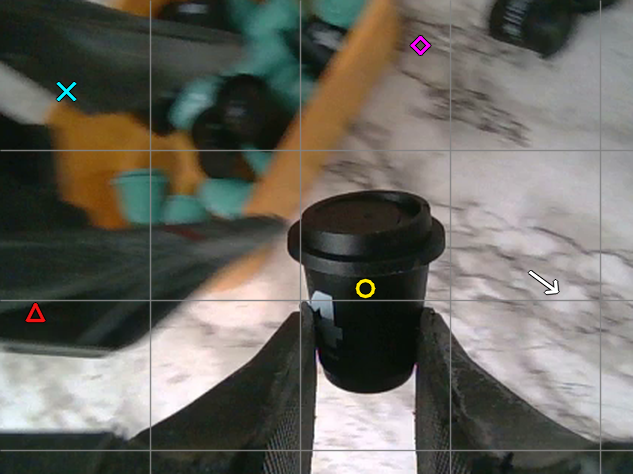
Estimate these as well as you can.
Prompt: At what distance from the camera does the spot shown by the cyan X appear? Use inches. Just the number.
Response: 9.2

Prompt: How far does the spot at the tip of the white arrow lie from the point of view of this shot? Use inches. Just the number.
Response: 11.8

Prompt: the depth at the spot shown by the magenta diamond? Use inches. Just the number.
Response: 14.1

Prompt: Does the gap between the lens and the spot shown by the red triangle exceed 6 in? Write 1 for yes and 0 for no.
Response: 1

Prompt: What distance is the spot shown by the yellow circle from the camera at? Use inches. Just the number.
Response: 5.0

